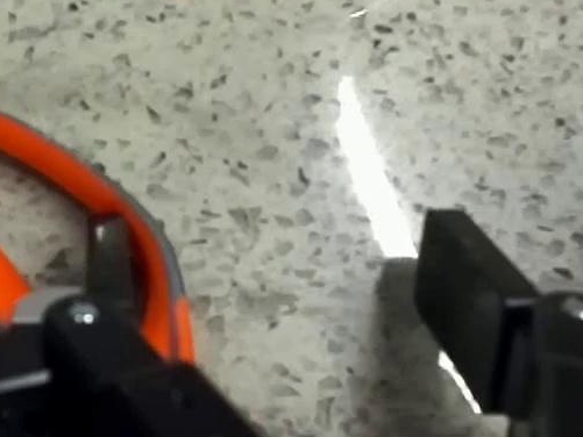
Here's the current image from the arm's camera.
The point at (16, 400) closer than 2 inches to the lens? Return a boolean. False
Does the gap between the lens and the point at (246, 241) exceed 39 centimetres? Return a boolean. False
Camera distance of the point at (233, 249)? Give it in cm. The depth is 17.7 centimetres.
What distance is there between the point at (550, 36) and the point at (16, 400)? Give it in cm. I'd say 15.3 centimetres.
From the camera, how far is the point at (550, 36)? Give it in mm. 210 millimetres, roughly.
